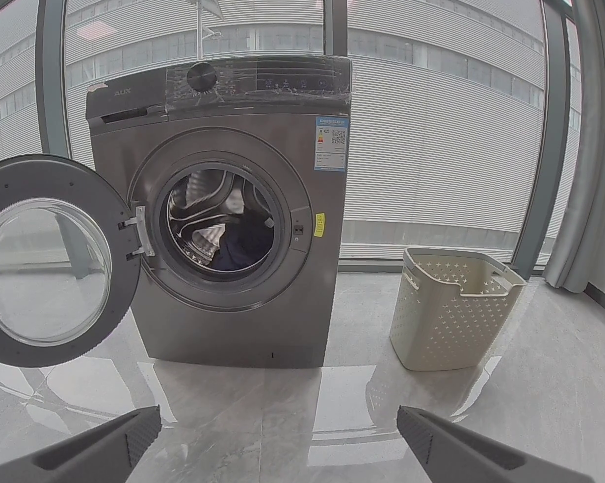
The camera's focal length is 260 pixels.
<question>Guess how far the spot at (472, 183) is from the lens. Report lengths in centimeters.</question>
<answer>about 136 cm</answer>
<question>Guess how far the spot at (370, 133) is from the lens. Report lengths in centimeters.</question>
<answer>about 121 cm</answer>
<question>Guess how far the spot at (359, 477) is from the lens. Report lengths in centimeters.</question>
<answer>about 43 cm</answer>
